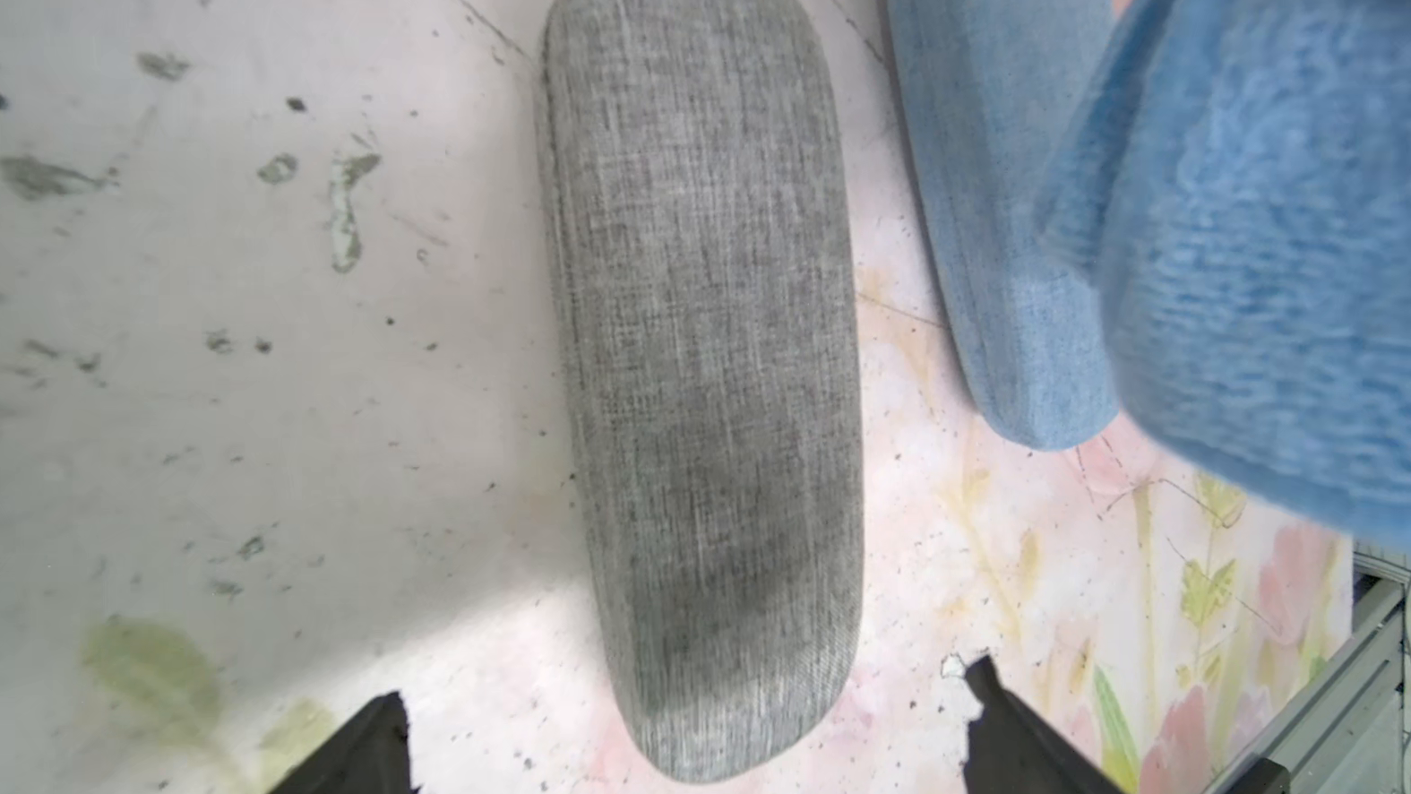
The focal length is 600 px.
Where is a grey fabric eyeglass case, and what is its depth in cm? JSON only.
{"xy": [694, 180], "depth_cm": 10.7}
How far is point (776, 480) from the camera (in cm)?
12.0
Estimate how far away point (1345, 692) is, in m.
0.37
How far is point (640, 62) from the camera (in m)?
0.10
